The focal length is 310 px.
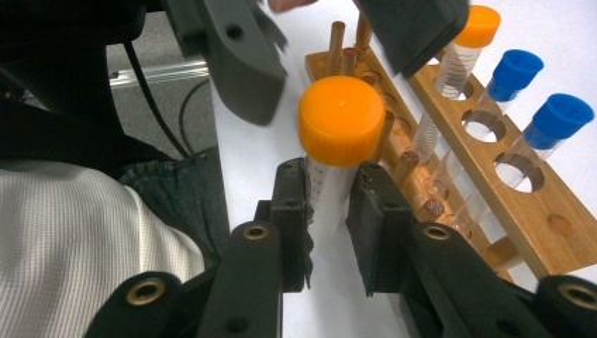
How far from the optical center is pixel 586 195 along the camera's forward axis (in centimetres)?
23.6

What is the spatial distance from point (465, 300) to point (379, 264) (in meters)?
0.029

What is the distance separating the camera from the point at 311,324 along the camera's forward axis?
0.612 feet

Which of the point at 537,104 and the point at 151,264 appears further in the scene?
the point at 537,104

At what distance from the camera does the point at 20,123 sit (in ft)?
0.804

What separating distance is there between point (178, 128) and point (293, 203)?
1.114m

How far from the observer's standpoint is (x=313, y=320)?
188 mm

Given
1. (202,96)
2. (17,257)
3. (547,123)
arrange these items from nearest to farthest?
(547,123)
(17,257)
(202,96)

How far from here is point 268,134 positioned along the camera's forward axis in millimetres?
264

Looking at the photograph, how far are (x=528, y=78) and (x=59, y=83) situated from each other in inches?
15.25

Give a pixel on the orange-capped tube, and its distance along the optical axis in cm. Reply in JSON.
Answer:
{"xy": [341, 123], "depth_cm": 5.7}

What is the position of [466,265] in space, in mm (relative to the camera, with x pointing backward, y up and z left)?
(-59, -19, -33)

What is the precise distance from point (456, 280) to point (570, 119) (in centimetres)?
10.6

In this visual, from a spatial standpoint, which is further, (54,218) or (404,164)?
(54,218)

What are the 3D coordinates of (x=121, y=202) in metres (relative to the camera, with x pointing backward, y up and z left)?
(-0.252, -0.028, 0.146)

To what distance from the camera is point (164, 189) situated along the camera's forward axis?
30.3 cm

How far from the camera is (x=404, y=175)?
17.3cm

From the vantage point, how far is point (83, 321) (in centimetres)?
18.2
